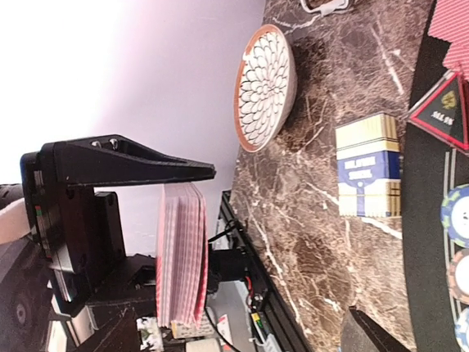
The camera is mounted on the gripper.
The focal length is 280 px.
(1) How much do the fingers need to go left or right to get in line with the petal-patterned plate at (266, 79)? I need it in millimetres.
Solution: right 43 millimetres
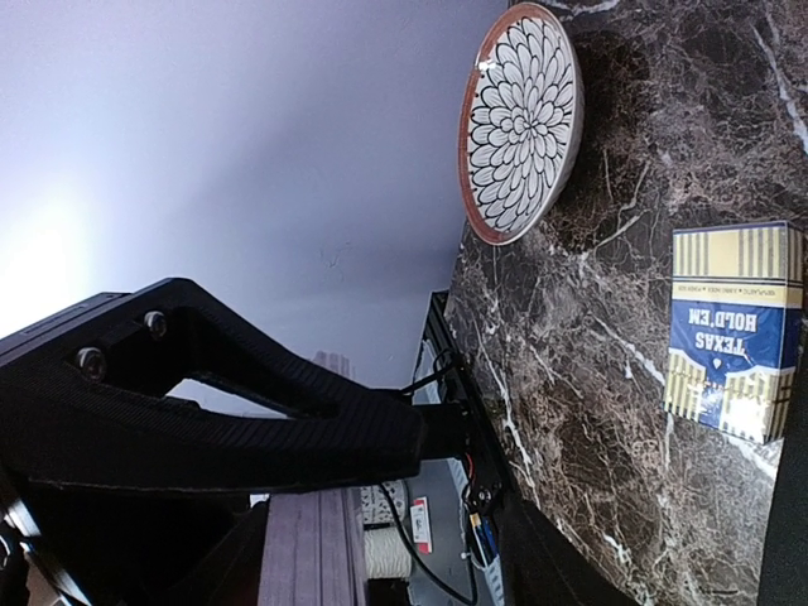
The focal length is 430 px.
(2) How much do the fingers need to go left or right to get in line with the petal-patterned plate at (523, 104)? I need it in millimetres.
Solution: right 113 millimetres
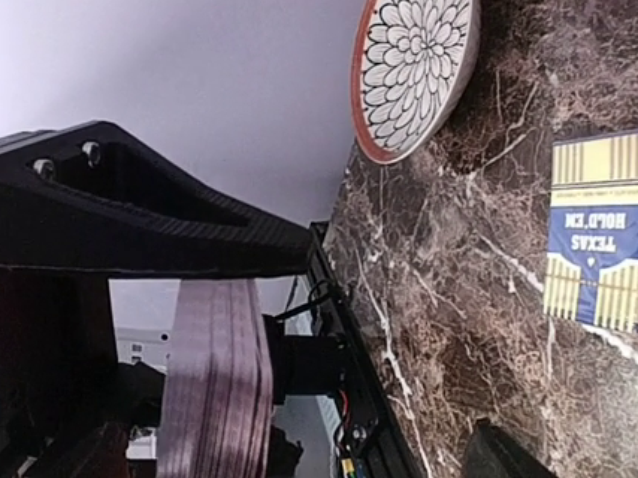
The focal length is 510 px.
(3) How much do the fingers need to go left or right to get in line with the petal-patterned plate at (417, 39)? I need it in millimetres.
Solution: right 106 millimetres
